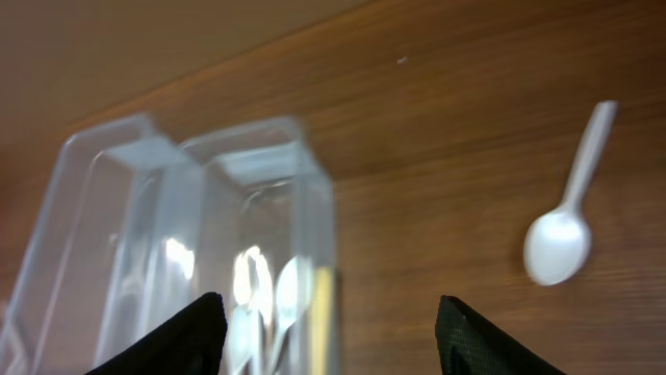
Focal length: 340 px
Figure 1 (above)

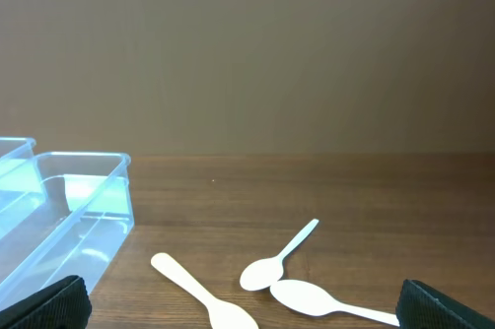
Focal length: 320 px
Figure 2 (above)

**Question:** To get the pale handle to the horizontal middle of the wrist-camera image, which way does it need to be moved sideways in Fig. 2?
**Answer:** right

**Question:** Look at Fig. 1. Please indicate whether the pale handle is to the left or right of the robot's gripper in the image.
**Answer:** right

